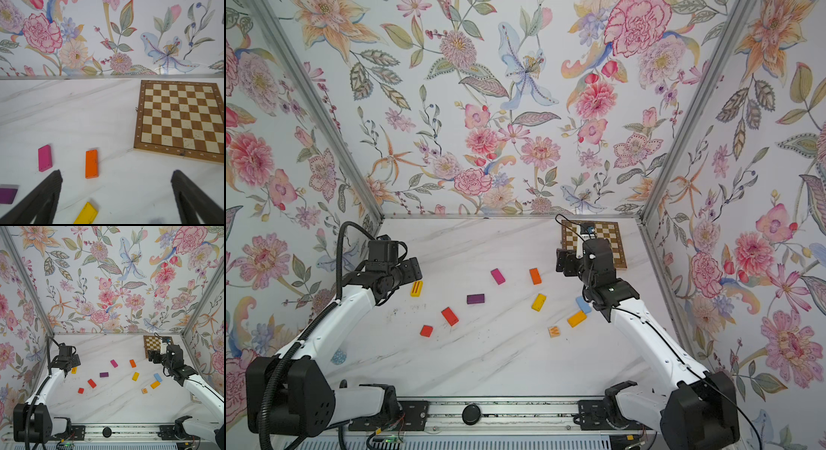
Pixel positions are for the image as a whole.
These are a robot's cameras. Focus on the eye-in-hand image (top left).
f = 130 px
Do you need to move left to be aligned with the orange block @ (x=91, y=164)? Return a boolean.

true

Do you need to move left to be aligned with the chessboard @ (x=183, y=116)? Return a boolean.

false

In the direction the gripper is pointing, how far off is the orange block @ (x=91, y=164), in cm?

16.0

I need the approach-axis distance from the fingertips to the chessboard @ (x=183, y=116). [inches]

9.7

